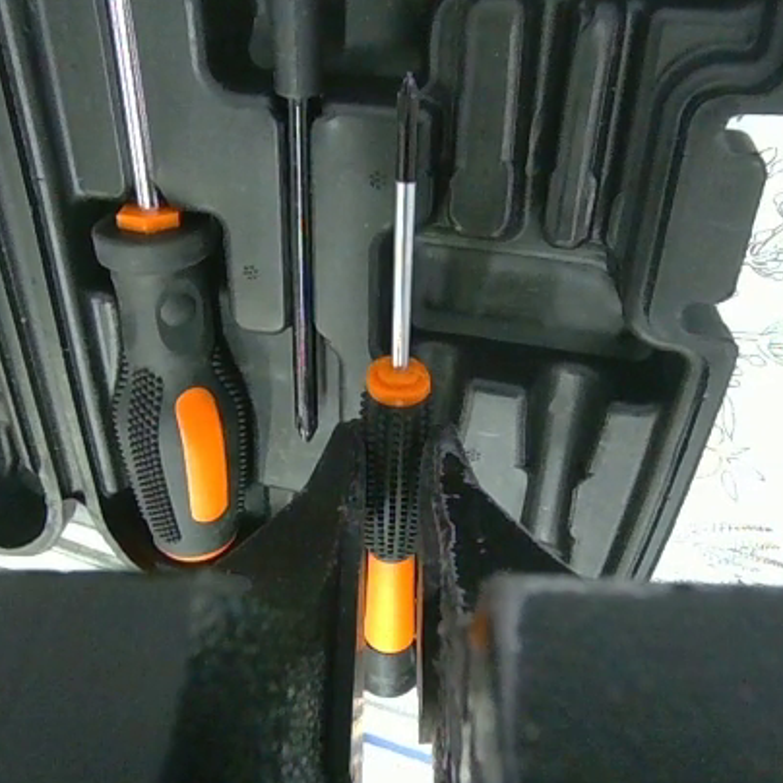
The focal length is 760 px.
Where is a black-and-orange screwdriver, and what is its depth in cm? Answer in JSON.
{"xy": [400, 382], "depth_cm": 13.0}
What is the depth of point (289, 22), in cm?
13.3
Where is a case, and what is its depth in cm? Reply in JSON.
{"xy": [584, 20], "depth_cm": 12.3}
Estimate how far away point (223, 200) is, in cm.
15.6
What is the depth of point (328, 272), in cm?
15.8
